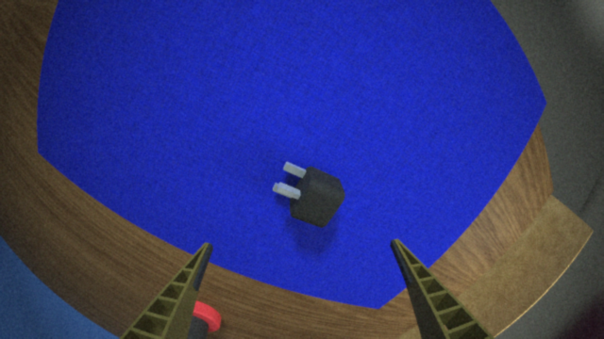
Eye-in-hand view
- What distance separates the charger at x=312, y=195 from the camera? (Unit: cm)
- About 16.7 centimetres
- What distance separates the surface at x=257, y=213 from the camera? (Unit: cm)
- About 21.3 centimetres
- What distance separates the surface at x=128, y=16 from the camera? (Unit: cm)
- About 12.2 centimetres
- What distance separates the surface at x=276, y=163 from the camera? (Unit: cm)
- About 19.1 centimetres
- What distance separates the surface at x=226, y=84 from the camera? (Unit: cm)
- About 15.9 centimetres
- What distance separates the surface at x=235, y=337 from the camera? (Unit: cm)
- About 34.8 centimetres
